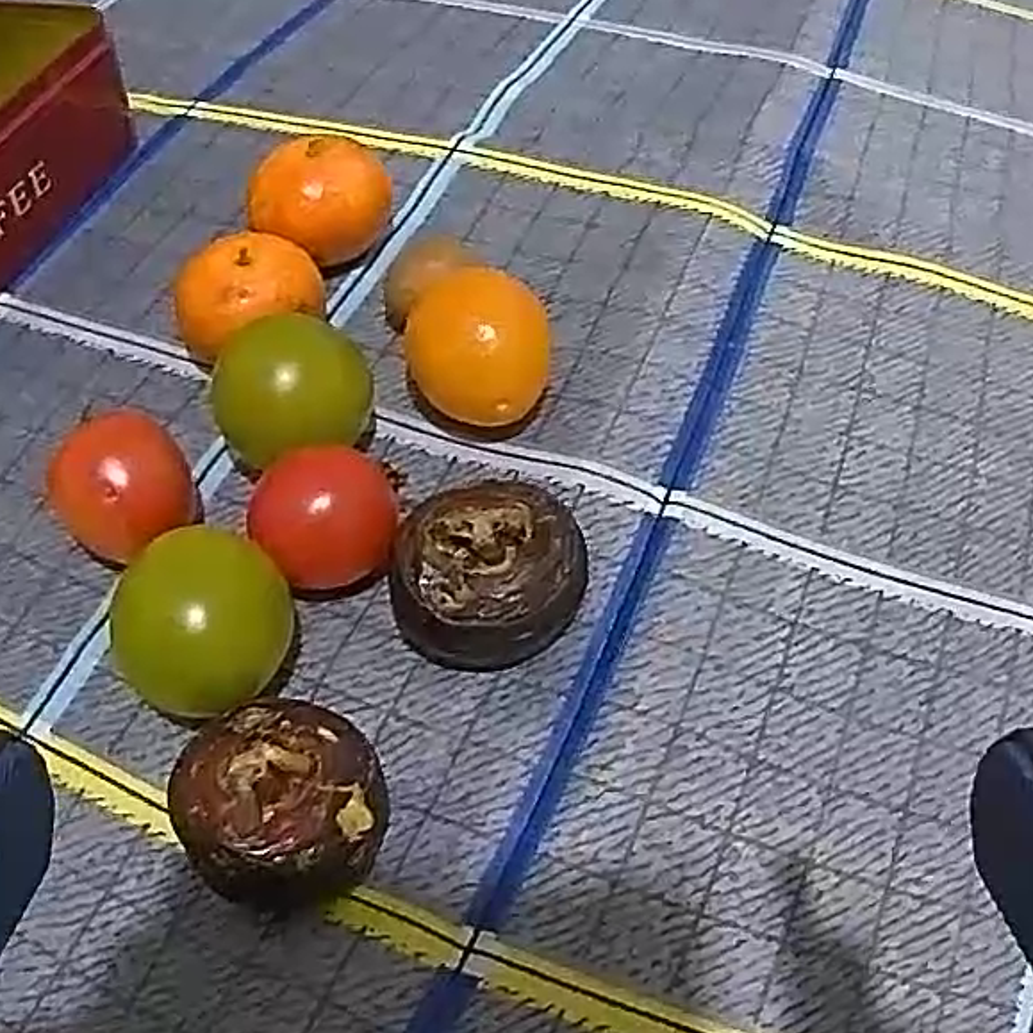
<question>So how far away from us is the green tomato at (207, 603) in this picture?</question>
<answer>19.4 cm</answer>
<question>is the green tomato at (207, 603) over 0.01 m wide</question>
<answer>yes</answer>
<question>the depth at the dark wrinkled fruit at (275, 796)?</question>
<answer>17.7 cm</answer>
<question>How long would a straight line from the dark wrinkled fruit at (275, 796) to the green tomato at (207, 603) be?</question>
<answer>3.8 cm</answer>
